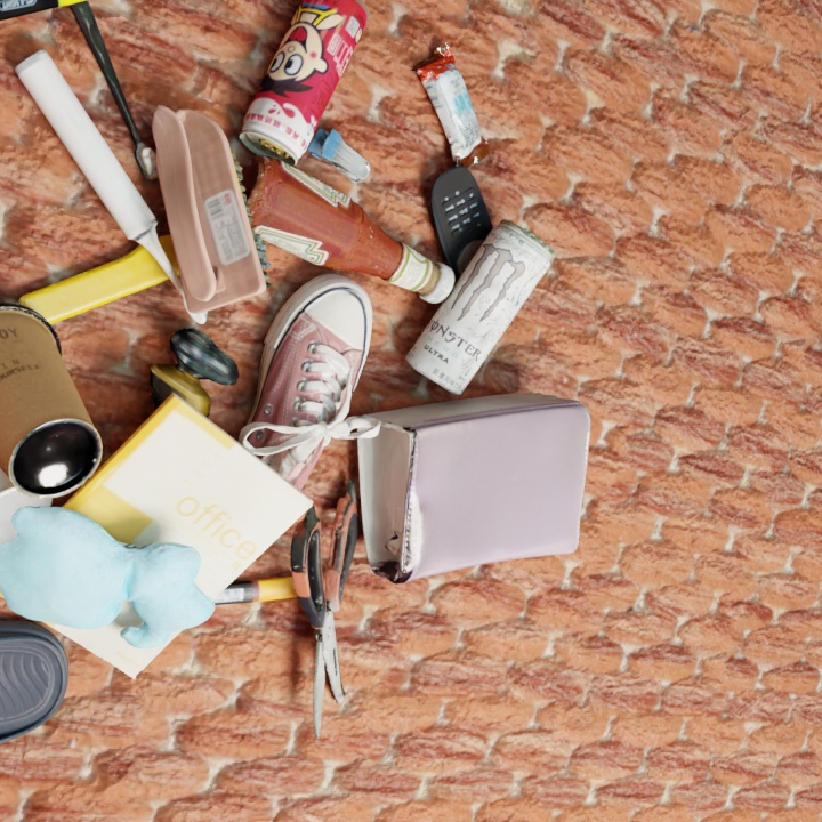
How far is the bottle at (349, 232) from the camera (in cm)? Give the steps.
Edges: (251, 189), (452, 289)
Physical size parallel to the image plane ≈ 18.2 cm
Size in the image = √((452 - 251)² + (289 - 189)²) = 225 px
Focal length ≈ 1050 px
Depth = focal length × physical size / size in the image = 1050 × 18.2 / 225 = 84.9 cm
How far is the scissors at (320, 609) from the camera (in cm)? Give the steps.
Edges: (340, 497), (319, 735)
Physical size parallel to the image plane ≈ 19.9 cm
Size in the image = √((340 - 319)² + (735 - 497)²) = 239 px
Depth = focal length × physical size / size in the image = 1050 × 19.9 / 239 = 87.4 cm
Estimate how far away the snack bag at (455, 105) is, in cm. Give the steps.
Edges: (431, 53), (477, 162)
Physical size parallel to the image plane ≈ 10.1 cm
Size in the image = √((477 - 431)² + (162 - 53)²) = 118 px
Depth = focal length × physical size / size in the image = 1050 × 10.1 / 118 = 89.9 cm
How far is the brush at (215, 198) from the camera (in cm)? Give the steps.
Edges: (164, 106), (216, 309)
Physical size parallel to the image plane ≈ 15.1 cm
Size in the image = √((216 - 164)² + (309 - 106)²) = 210 px
Depth = focal length × physical size / size in the image = 1050 × 15.1 / 210 = 75.5 cm
